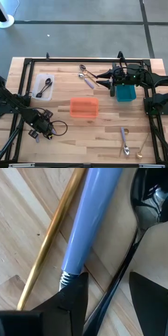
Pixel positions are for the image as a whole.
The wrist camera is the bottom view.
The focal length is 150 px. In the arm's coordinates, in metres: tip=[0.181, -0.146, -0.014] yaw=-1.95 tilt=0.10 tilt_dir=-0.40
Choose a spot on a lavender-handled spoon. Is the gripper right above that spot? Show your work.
Lavender-handled spoon: at (88, 219)
Going straight down, the gripper lands at: (110, 278)
Gap right in the picture ≈ -0.015 m
Gap up in the picture ≈ 0.043 m
Picture right, in the arm's axes = (cos(yaw), sin(yaw)) = (cos(-1.95), sin(-1.95)) = (-0.370, -0.929)
Picture up, in the arm's axes = (-sin(yaw), cos(yaw)) = (0.929, -0.370)
Move = gap right × picture right + gap up × picture up = -0.015 × (-0.370, -0.929) + 0.043 × (0.929, -0.370) = (0.045, -0.002) m
New position = tip + move = (0.181, -0.146) + (0.045, -0.002) = (0.226, -0.148) m
Distance to move = √(0.045² + (-0.002)²) = 0.045 m
Lined up (within 0.02 m)? 0.045 ≥ 0.02, so no
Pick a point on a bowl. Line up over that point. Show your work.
Bowl: at (165, 193)
Going straight down, the gripper lands at: (110, 278)
Gap right in the picture ≈ 0.032 m
Gap up in the picture ≈ 0.057 m
Picture right, in the arm's axes = (cos(yaw), sin(yaw)) = (cos(-1.95), sin(-1.95)) = (-0.370, -0.929)
Picture up, in the arm's axes = (-sin(yaw), cos(yaw)) = (0.929, -0.370)
Move = gap right × picture right + gap up × picture up = 0.032 × (-0.370, -0.929) + 0.057 × (0.929, -0.370) = (0.041, -0.051) m
New position = tip + move = (0.181, -0.146) + (0.041, -0.051) = (0.222, -0.197) m
Distance to move = √(0.041² + (-0.051)²) = 0.065 m
Lined up to begin with (within 0.02 m)? 0.065 ≥ 0.02, so no
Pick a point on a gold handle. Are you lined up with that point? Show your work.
Gold handle: at (51, 238)
Going straight down, the gripper lands at: (110, 278)
Gap right in the picture ≈ -0.040 m
Gap up in the picture ≈ 0.030 m
Picture right, in the arm's axes = (cos(yaw), sin(yaw)) = (cos(-1.95), sin(-1.95)) = (-0.370, -0.929)
Picture up, in the arm's axes = (-sin(yaw), cos(yaw)) = (0.929, -0.370)
Move = gap right × picture right + gap up × picture up = -0.040 × (-0.370, -0.929) + 0.030 × (0.929, -0.370) = (0.043, 0.026) m
New position = tip + move = (0.181, -0.146) + (0.043, 0.026) = (0.224, -0.120) m
Distance to move = √(0.043² + 0.026²) = 0.050 m
Lined up (within 0.02 m)? 0.050 ≥ 0.02, so no
